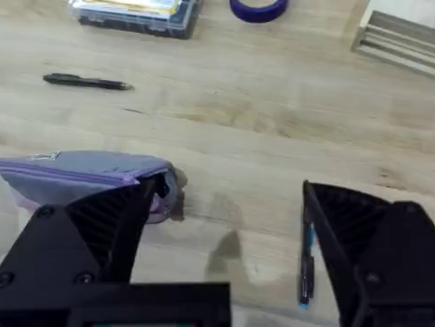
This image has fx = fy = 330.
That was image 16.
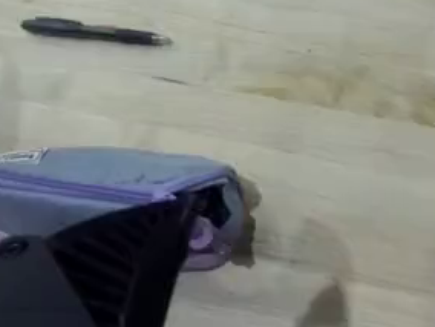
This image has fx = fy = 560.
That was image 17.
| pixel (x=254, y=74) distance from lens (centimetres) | 49.4 |
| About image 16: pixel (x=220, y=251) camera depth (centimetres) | 42.0 |
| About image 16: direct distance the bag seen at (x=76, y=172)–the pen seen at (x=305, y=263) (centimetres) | 28.7 |
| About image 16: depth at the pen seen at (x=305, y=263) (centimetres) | 39.7 |
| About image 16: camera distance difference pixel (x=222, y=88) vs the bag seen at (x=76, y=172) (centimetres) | 11.7 |
